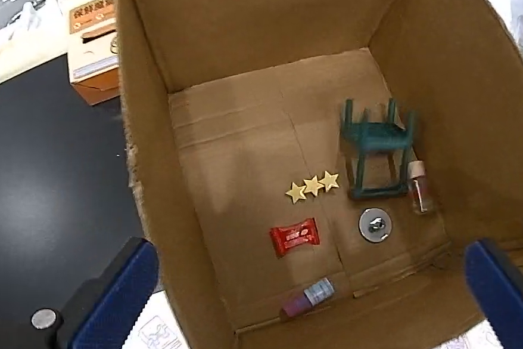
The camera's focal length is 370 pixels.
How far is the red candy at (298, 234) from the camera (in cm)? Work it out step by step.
Actual size ≈ 4.7 cm
Edges: (273, 243), (317, 229)
Size in the image = sqrt((317 - 273)^2 + (243 - 229)^2) = 46 px
Distance = focal length * actual size / size in the image = 370 * 4.7 / 46 = 37.8 cm
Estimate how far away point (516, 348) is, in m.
0.070
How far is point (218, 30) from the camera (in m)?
0.326
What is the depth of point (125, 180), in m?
0.370
